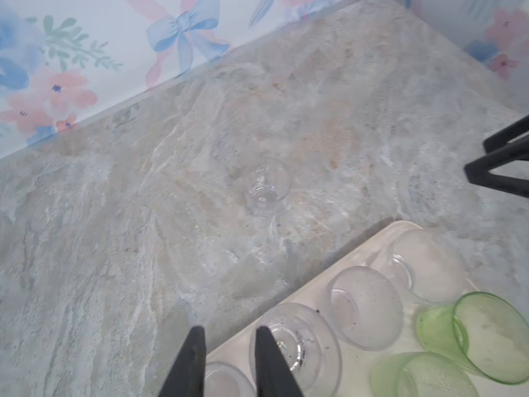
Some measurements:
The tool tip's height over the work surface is 0.271 metres.
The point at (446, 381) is 0.082 metres above the work surface.
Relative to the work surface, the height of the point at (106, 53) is 0.078 metres.
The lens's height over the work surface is 0.378 metres.
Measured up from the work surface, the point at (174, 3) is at 0.110 metres.
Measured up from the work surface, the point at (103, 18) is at 0.127 metres.
